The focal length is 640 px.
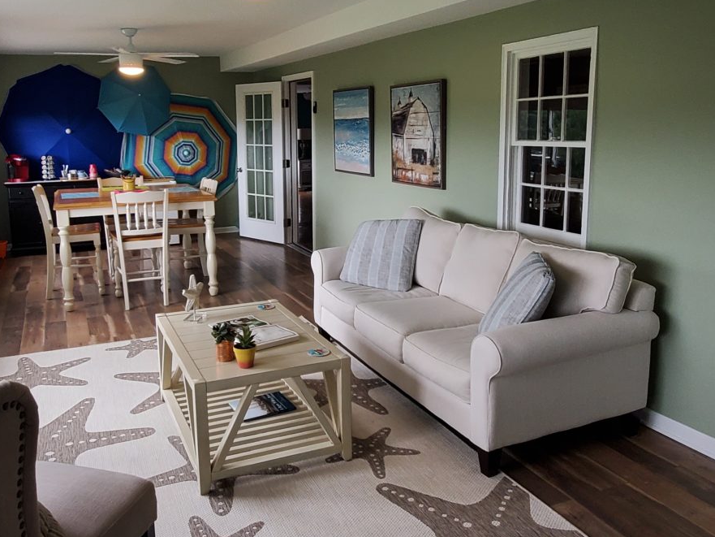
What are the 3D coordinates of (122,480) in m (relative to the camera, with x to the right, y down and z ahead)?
(-0.65, 0.58, 1.81)

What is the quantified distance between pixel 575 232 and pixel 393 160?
6.42 feet

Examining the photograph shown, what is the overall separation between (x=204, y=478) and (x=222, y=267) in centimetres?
392

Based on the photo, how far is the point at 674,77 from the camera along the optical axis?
9.30ft

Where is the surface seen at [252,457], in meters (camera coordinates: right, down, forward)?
(-0.43, 0.76, 2.69)

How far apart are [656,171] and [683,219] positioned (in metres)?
0.26

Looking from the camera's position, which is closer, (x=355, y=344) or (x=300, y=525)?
(x=300, y=525)

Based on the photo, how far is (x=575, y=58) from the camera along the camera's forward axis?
3347 millimetres

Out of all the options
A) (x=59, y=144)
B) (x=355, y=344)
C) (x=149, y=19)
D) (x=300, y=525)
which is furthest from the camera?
(x=59, y=144)

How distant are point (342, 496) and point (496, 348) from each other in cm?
82

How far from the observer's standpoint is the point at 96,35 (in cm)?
555

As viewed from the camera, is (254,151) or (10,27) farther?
(254,151)

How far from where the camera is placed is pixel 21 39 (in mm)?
5704

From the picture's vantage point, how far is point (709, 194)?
2.78m

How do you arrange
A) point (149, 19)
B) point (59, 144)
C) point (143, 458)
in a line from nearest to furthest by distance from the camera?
point (143, 458) < point (149, 19) < point (59, 144)

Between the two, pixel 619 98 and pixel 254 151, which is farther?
pixel 254 151

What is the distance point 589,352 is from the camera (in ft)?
9.07

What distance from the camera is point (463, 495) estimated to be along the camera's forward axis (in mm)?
2574

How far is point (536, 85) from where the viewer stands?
3652 millimetres

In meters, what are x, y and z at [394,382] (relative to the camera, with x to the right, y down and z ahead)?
(0.17, 0.56, 3.30)

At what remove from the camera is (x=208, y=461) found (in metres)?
2.56

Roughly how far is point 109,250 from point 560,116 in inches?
144

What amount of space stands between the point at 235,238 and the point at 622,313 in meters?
5.71
